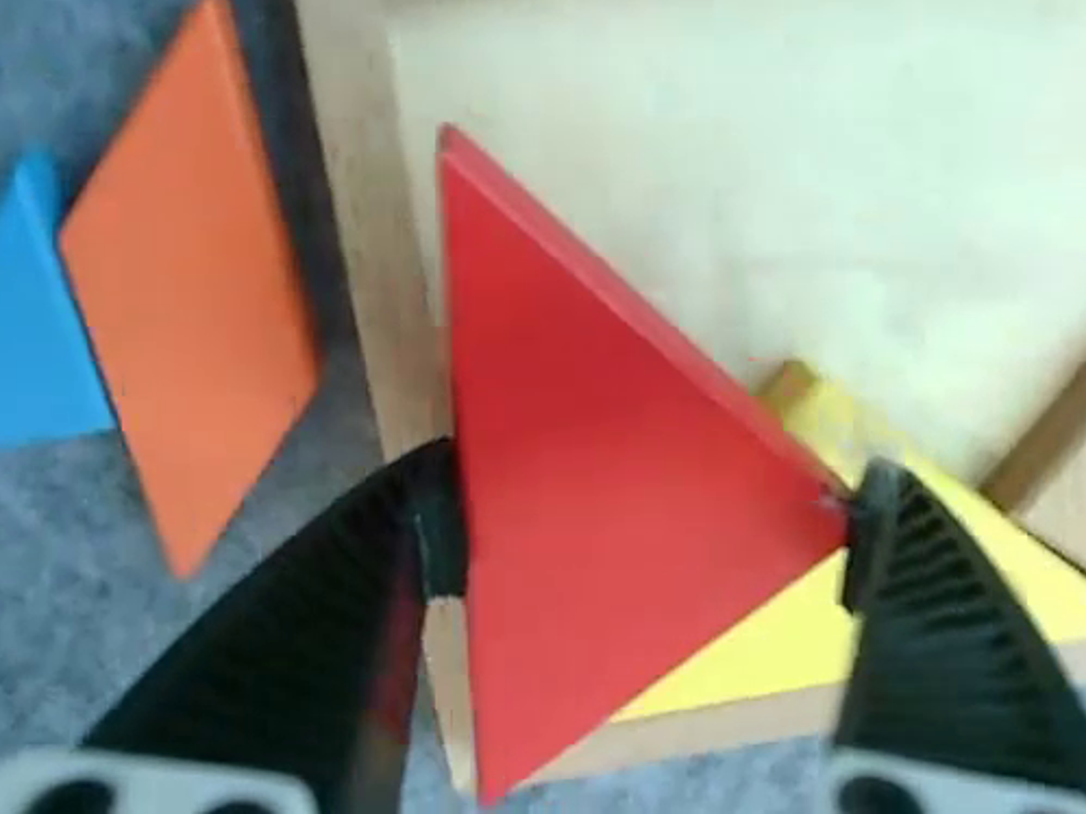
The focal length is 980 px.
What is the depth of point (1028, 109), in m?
0.130
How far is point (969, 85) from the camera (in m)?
0.128
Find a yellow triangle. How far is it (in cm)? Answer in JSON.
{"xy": [823, 623], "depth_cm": 14.4}
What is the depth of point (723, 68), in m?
0.124
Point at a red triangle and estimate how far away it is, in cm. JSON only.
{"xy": [593, 447], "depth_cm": 11.2}
